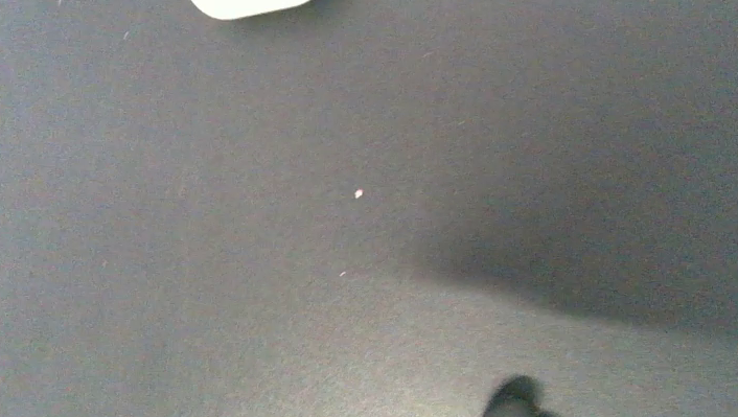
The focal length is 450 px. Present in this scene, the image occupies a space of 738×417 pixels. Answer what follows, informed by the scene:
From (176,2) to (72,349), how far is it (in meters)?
0.172

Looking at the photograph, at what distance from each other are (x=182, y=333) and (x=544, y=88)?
0.176m

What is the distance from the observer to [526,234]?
0.153 m

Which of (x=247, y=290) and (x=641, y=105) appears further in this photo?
(x=247, y=290)

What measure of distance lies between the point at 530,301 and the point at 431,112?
7.6 cm

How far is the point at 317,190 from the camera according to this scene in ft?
0.596

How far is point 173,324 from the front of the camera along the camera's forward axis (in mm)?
200

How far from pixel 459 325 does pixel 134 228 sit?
0.502 feet

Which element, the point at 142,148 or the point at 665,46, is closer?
the point at 665,46

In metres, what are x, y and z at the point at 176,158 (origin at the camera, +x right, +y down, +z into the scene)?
(-0.087, -0.023, 0.207)

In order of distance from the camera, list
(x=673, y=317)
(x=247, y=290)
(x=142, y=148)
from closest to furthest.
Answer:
(x=673, y=317) → (x=247, y=290) → (x=142, y=148)

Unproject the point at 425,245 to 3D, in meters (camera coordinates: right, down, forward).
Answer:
(0.021, 0.013, 0.165)

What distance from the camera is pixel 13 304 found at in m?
0.235

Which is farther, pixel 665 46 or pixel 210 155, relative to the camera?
pixel 210 155

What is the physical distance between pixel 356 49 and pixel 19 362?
22.4 centimetres

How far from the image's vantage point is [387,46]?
176 millimetres

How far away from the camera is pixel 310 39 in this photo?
0.188m

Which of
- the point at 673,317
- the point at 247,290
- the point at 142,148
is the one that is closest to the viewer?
the point at 673,317

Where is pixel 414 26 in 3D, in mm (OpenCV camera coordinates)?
(18, -71, 173)

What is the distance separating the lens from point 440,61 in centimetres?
16.9

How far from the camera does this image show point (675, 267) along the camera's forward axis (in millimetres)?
137

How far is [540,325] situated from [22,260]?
0.249m

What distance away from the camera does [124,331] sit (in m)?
0.209
